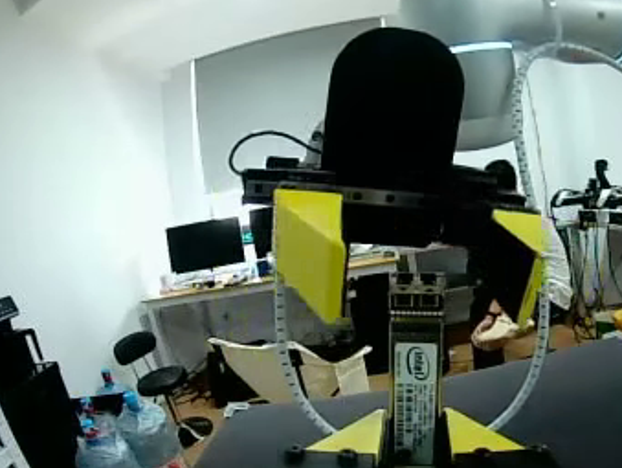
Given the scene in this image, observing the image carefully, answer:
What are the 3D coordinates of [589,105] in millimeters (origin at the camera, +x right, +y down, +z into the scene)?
(2223, -1155, 2474)

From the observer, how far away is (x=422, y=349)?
10.0 cm

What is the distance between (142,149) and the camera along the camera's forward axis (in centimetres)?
281.0

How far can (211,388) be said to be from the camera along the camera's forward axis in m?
2.415

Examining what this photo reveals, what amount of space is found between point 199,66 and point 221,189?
111.2 centimetres

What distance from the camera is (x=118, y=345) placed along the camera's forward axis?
1.922m

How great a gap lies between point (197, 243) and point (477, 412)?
2660 millimetres

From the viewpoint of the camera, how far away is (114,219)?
240.9cm

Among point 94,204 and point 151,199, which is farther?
point 151,199

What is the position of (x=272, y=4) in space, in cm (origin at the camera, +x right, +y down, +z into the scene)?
(-37.6, -163.2, 243.4)

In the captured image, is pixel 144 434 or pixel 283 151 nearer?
pixel 144 434

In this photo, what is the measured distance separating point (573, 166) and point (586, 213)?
883 millimetres

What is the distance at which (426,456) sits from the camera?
0.094 metres

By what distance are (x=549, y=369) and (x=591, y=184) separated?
2.089m

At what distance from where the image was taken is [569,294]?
153.4 cm

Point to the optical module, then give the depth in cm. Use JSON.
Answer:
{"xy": [413, 358], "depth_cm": 10.1}

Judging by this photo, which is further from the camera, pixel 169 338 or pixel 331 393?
pixel 169 338

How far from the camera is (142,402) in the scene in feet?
4.993
